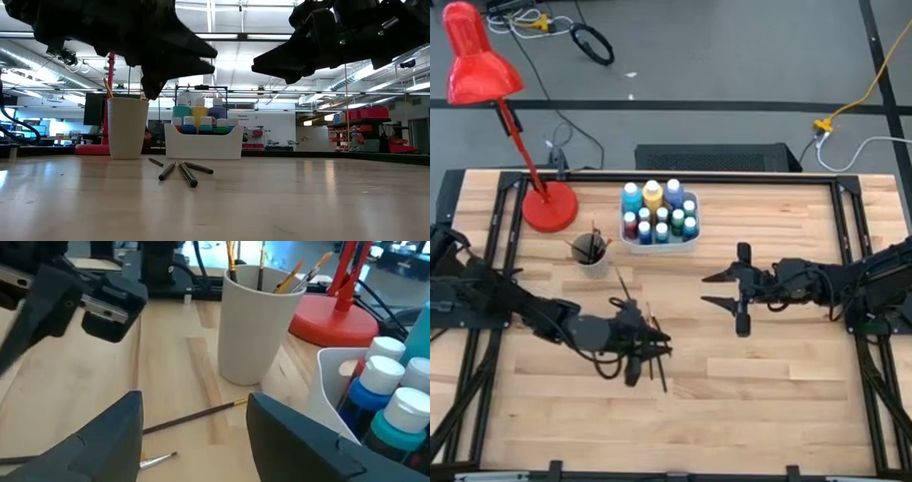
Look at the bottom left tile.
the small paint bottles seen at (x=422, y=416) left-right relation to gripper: Right.
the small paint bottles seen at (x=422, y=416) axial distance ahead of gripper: 104 mm.
